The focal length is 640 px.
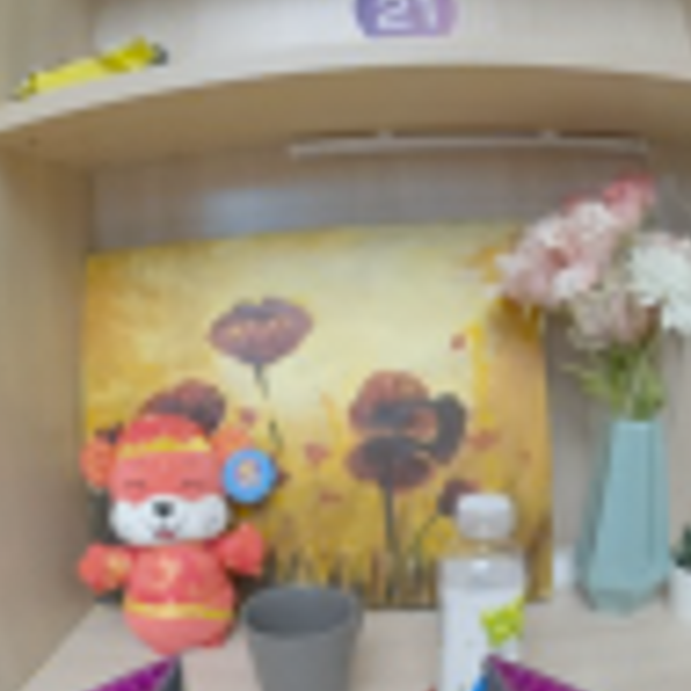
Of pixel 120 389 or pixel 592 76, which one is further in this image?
pixel 120 389

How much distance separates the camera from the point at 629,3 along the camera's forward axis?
648 millimetres

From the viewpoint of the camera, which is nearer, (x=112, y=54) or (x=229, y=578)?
(x=112, y=54)

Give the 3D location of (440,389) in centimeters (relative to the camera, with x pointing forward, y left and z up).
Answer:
(63.7, -9.5, -4.3)

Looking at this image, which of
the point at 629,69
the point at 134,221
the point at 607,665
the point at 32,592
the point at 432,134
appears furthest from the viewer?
the point at 134,221

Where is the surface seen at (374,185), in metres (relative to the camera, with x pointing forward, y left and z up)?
(0.697, -0.033, 0.180)

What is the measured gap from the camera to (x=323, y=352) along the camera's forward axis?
2.140 feet

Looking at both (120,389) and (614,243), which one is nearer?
(614,243)

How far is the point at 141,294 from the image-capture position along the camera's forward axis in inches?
26.84

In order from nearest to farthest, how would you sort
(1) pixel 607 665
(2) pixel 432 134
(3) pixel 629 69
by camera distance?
(3) pixel 629 69 < (1) pixel 607 665 < (2) pixel 432 134

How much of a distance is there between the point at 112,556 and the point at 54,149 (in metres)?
0.405

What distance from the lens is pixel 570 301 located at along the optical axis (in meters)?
0.549

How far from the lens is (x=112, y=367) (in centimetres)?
67.3

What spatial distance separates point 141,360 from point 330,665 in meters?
0.399

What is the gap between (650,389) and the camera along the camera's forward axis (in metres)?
0.548

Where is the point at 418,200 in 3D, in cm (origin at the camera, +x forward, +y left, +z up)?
(69.4, -8.1, 16.3)

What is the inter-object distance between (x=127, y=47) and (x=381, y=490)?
48.2 centimetres

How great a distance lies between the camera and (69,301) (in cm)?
65.9

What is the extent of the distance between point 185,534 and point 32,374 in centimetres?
22.0

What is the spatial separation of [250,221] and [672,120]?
0.473 m

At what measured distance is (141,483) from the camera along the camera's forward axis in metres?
0.550

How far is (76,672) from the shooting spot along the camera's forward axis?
1.661 feet

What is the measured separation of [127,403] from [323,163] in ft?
1.129
